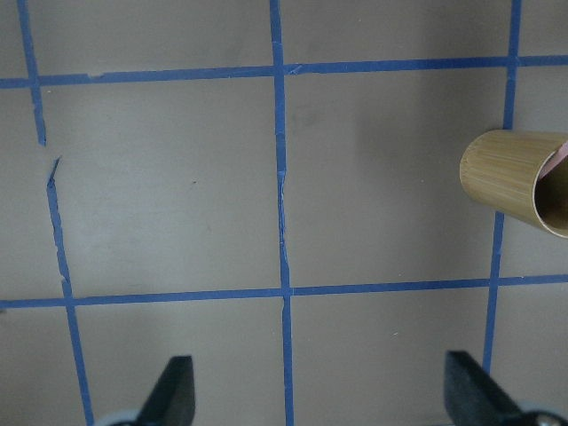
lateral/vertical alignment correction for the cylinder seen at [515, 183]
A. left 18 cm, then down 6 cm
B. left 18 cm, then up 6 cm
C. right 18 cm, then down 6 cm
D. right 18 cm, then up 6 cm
D

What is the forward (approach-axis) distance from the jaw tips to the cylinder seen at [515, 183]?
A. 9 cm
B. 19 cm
B

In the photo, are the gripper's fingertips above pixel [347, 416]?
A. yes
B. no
A

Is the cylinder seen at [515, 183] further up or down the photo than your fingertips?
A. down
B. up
B

